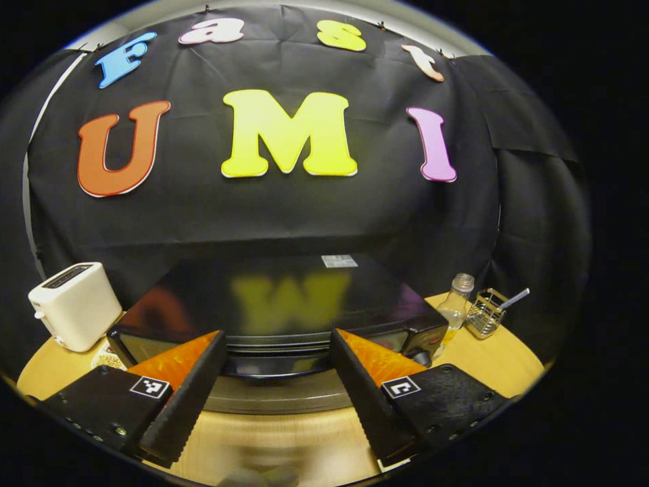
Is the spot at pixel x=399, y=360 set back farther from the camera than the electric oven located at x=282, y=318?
No.
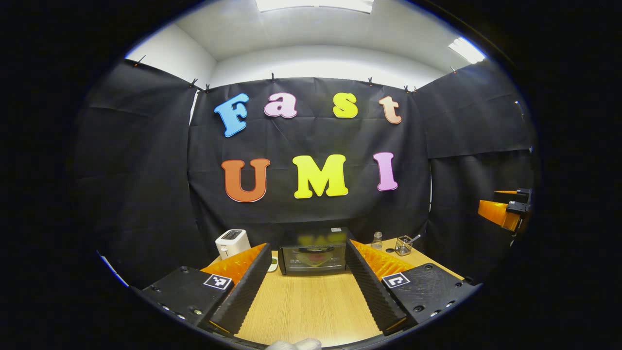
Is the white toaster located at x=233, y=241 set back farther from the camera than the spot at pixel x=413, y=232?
No.
